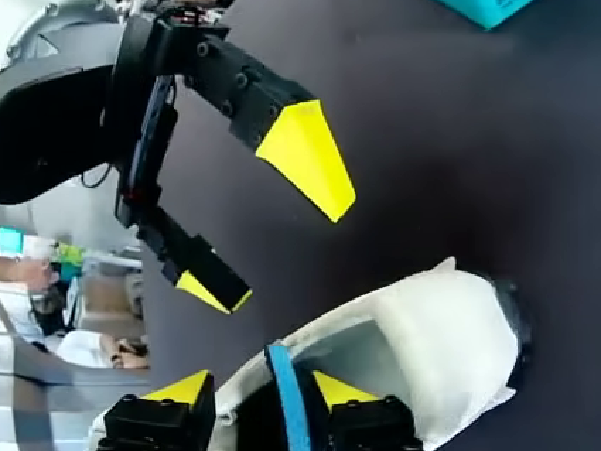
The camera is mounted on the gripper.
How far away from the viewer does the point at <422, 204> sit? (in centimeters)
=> The point at <422, 204> is at a depth of 19.1 cm.
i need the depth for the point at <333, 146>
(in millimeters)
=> The point at <333, 146> lies at roughly 98 mm from the camera.
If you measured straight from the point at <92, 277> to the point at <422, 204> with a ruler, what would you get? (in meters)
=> The point at <92, 277> and the point at <422, 204> are 2.135 m apart.
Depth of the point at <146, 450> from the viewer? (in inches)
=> In camera coordinates, the point at <146, 450> has a depth of 2.1 in.
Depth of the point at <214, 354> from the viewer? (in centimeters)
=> The depth of the point at <214, 354> is 31.1 cm.
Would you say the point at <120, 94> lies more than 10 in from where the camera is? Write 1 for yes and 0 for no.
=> 0
